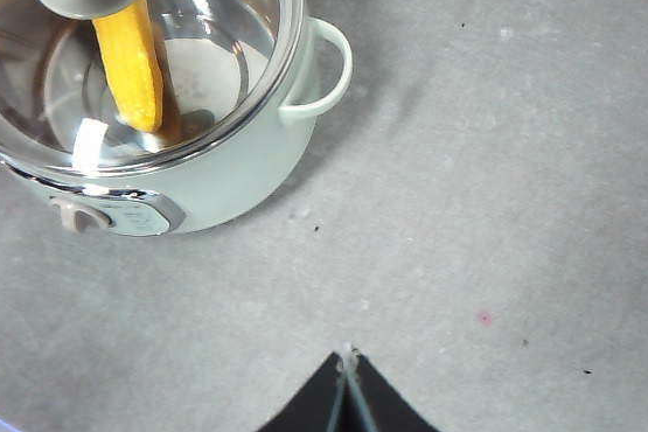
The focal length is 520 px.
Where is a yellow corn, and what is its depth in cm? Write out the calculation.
Location: (125, 32)
Edges: (105, 72), (156, 61)
Apparent size = sqrt((156 - 105)^2 + (72 - 61)^2) = 52 px
Real size: about 3.4 cm
Depth = focal length * real size / apparent size = 520 * 3.4 / 52 = 34.0 cm
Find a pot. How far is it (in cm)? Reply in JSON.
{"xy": [244, 104], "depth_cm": 32.7}
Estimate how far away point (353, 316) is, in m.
0.43
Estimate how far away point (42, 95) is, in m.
0.37
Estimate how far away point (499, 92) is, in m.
0.48
